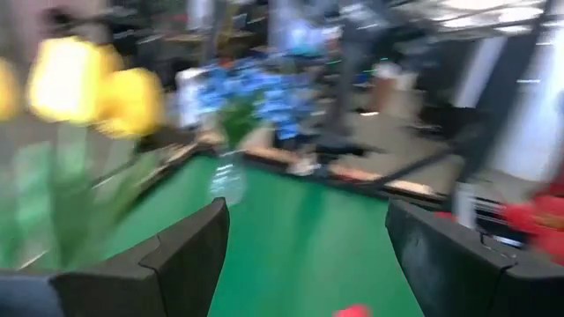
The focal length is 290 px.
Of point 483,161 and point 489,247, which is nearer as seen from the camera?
point 489,247

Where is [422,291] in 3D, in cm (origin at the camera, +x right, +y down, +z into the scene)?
(4.1, 3.9, 8.4)

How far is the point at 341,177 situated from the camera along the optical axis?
2.749ft

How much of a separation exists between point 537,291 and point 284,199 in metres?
0.65

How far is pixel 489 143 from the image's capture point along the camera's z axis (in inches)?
27.37

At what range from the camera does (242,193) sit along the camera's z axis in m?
0.68

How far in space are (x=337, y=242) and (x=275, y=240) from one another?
0.13 metres

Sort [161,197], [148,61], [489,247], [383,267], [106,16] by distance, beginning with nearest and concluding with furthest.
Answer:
[489,247] → [383,267] → [161,197] → [148,61] → [106,16]

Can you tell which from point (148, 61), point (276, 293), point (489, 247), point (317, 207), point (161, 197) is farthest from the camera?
point (148, 61)

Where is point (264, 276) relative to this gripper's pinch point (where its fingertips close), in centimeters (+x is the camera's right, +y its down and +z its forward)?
(-4.2, 17.0, 35.8)

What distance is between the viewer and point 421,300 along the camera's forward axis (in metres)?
0.09

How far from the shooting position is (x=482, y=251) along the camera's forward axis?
65 mm

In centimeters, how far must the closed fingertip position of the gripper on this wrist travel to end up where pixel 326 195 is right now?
65.9

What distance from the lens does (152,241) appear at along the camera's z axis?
0.230 feet

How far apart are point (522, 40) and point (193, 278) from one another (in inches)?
31.92

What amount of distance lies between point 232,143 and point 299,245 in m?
0.24

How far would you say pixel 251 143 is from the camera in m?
0.94

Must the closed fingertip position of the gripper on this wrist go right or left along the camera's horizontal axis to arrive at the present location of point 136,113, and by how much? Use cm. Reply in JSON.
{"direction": "left", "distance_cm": 10.9}

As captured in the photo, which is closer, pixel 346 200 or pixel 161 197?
pixel 161 197

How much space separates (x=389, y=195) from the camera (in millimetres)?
794

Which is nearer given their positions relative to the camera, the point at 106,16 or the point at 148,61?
the point at 148,61

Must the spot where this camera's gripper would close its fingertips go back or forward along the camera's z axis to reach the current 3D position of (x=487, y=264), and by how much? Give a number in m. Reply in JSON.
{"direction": "back", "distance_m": 0.049}

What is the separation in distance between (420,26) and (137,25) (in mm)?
4561

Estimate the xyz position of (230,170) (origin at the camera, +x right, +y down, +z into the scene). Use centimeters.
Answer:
(-11.5, 1.9, 60.7)

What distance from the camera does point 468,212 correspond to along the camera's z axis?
28.11 inches

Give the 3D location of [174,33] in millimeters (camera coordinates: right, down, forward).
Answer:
(-1765, -2037, 4527)

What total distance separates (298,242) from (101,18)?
15.373ft
